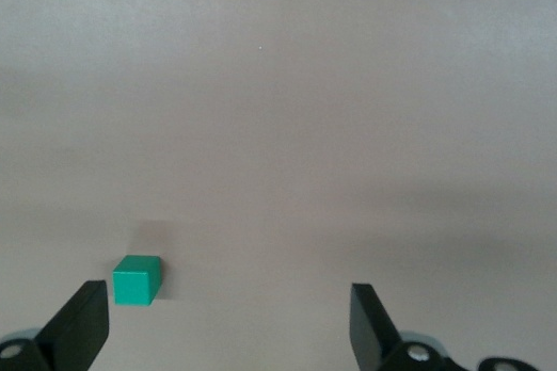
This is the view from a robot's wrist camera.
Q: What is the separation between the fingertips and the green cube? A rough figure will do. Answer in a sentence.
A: Measured at the fingertips, my distance to the green cube is 0.42 m.
